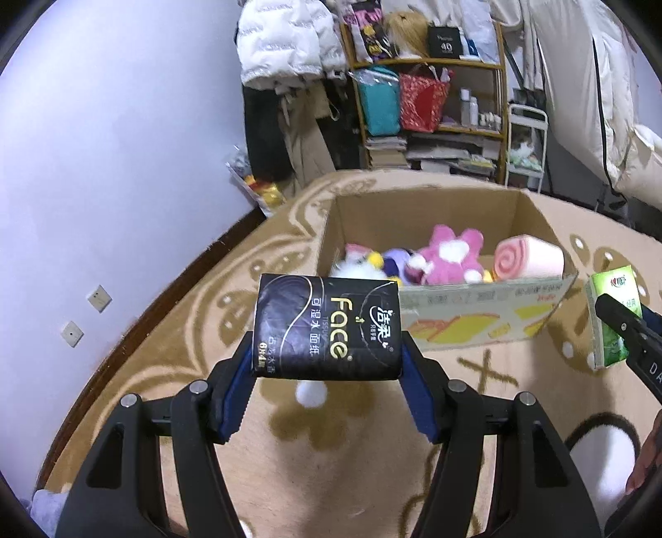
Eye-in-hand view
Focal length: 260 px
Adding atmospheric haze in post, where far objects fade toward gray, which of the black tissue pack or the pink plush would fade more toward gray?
The pink plush
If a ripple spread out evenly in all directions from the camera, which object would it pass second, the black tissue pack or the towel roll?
The towel roll
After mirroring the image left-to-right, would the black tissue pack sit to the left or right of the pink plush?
Right
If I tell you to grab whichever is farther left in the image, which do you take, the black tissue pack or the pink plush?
The black tissue pack
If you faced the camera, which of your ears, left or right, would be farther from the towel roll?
Right
